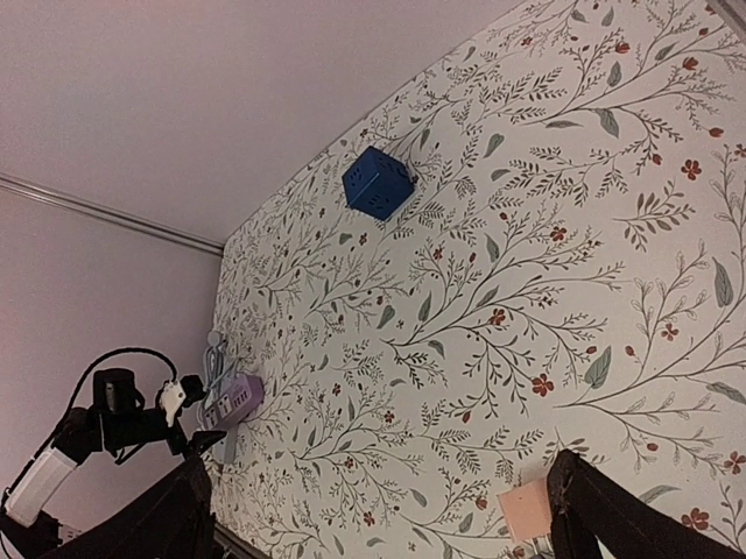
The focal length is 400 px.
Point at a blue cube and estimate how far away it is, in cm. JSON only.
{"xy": [377, 181], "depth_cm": 44.7}
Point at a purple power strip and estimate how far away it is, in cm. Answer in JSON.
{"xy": [239, 401], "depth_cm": 63.3}
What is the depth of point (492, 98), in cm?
40.6
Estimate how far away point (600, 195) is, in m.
0.286
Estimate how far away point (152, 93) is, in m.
0.542
